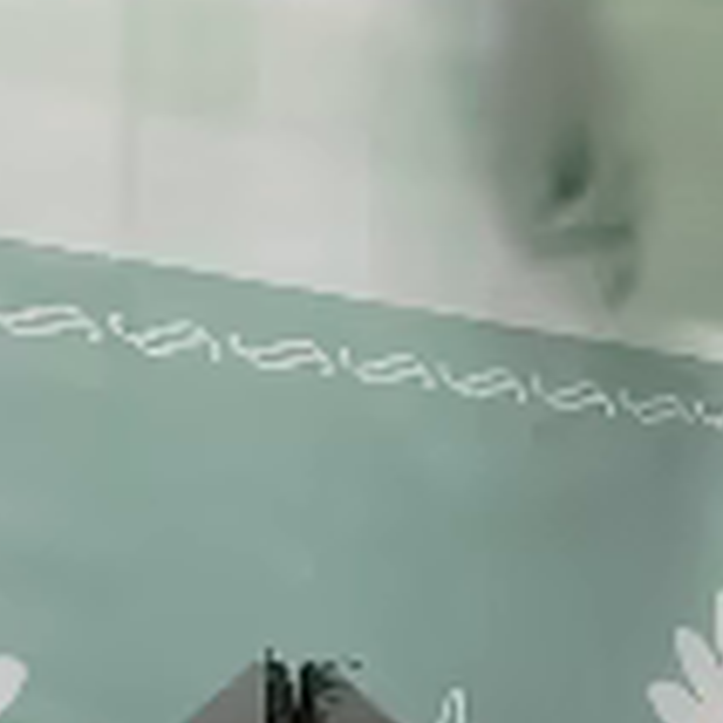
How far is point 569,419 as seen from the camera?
0.48 metres

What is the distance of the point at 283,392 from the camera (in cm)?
42.3

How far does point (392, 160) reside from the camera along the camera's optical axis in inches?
17.90

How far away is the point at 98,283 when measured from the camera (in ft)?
1.31

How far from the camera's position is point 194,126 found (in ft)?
1.38

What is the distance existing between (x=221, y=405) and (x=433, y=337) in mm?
71

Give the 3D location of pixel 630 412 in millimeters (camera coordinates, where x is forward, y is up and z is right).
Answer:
(492, -15, 80)

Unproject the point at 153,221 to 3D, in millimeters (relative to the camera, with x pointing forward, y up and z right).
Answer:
(409, 35, -52)

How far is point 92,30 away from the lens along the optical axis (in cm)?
40.9

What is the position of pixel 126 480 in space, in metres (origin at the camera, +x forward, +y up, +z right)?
(0.395, -0.029, -0.057)

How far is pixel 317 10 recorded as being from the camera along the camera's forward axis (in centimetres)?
44.9

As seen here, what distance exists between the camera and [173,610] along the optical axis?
0.40 metres

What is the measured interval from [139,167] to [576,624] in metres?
0.18

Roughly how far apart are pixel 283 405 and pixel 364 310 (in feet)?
0.12

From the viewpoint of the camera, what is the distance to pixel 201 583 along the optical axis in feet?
1.32

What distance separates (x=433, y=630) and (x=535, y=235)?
0.12 metres

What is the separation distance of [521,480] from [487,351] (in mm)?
38

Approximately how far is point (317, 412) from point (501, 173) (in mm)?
97
